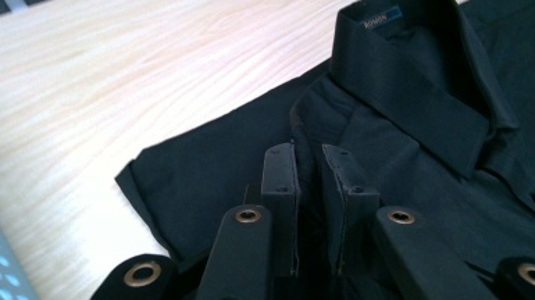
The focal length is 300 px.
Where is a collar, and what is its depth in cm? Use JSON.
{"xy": [450, 124], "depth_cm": 20.6}
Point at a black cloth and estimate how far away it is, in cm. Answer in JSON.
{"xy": [439, 95], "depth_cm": 20.5}
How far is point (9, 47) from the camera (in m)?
0.307
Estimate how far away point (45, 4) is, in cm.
35.6
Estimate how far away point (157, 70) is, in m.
0.302
